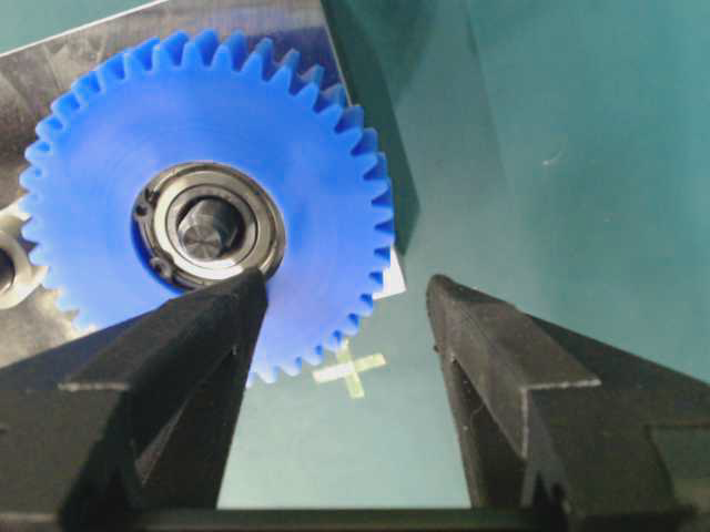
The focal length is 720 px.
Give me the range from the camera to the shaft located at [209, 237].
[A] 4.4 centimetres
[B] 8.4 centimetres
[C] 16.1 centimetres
C

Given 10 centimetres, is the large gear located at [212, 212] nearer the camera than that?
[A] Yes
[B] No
B

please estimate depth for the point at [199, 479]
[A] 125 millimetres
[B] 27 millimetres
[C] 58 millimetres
A

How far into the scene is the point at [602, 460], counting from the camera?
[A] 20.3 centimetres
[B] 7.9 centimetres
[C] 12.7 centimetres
B

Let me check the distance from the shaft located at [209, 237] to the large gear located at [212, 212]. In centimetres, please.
0.6 centimetres.

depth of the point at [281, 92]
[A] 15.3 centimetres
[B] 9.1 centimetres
A

